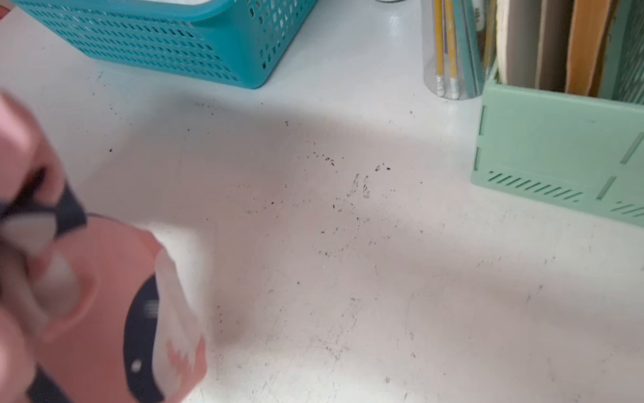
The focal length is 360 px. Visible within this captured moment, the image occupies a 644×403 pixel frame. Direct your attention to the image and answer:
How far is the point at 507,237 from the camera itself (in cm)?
24.2

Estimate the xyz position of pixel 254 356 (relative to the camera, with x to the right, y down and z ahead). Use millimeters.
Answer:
(-47, 103, 252)

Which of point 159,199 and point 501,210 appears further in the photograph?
point 159,199

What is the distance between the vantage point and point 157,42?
388 millimetres

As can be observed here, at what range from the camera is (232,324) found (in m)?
0.269

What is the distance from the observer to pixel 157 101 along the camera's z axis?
1.412 ft

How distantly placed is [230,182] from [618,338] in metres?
0.315

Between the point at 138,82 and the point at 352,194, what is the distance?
310 millimetres

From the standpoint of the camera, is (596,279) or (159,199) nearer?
(596,279)

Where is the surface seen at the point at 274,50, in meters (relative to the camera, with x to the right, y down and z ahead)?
(-0.046, -0.141, 0.387)

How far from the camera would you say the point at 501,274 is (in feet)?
0.758

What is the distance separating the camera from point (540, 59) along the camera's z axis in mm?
181

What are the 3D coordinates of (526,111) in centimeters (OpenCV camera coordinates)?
(11.7, -4.7, 19.8)

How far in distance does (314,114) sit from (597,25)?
0.789 ft

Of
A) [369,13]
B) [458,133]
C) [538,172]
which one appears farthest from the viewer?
[369,13]

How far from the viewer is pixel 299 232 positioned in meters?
0.293

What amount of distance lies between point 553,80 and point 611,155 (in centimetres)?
5.2

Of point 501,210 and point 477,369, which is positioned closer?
point 477,369

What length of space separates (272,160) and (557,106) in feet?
0.762

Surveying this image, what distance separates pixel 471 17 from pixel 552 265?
17.5 centimetres

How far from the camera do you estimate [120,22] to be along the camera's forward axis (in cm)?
37.7

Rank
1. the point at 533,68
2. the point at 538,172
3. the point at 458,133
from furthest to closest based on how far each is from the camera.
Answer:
1. the point at 458,133
2. the point at 538,172
3. the point at 533,68

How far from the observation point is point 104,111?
1.463 ft
